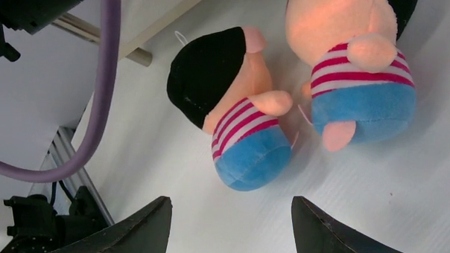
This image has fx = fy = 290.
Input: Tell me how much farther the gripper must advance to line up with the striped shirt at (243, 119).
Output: Approx. 12.5 cm
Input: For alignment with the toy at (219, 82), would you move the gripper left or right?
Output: Left
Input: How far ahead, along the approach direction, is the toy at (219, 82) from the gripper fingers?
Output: Approx. 15.8 cm
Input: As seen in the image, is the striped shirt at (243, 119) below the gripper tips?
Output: No
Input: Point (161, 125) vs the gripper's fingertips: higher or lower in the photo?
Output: Higher
